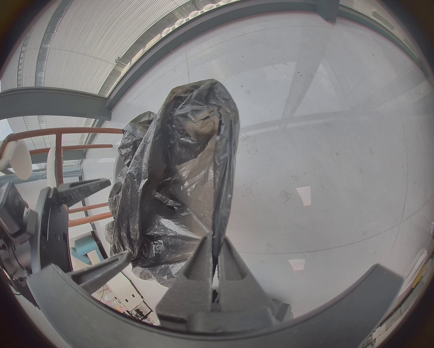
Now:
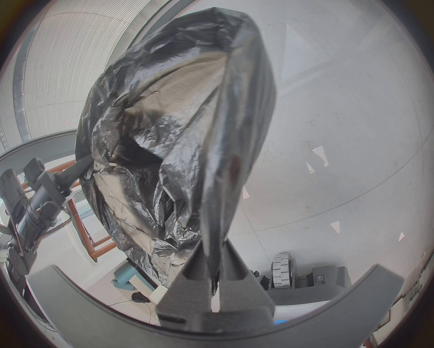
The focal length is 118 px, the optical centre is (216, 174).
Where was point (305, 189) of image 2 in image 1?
[271, 230]
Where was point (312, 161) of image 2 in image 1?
[284, 210]
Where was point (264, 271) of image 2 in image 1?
[217, 286]
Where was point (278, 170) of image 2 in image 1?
[253, 207]
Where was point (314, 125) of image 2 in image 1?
[298, 181]
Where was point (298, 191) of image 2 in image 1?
[264, 230]
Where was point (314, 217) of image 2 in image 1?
[273, 255]
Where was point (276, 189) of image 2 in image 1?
[246, 222]
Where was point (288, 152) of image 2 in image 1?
[266, 195]
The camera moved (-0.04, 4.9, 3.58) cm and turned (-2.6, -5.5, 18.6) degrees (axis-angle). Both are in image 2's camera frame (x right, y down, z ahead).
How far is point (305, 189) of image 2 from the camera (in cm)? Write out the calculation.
Same point in image 1: (271, 230)
Lens distortion: too large to triangulate
Depth by eye: about 27.4 cm
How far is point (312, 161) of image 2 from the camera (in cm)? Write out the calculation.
Same point in image 1: (284, 210)
Lens distortion: too large to triangulate
Depth by eye: about 24.8 cm
